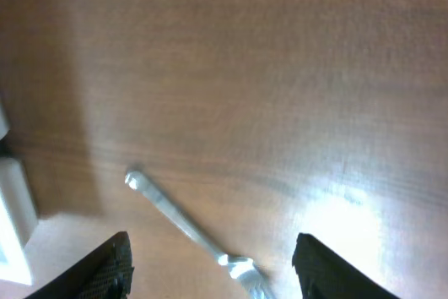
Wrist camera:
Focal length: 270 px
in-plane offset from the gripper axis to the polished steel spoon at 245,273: 3.1cm to the right; 14.6cm down.
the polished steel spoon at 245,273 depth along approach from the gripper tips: 11.4cm.
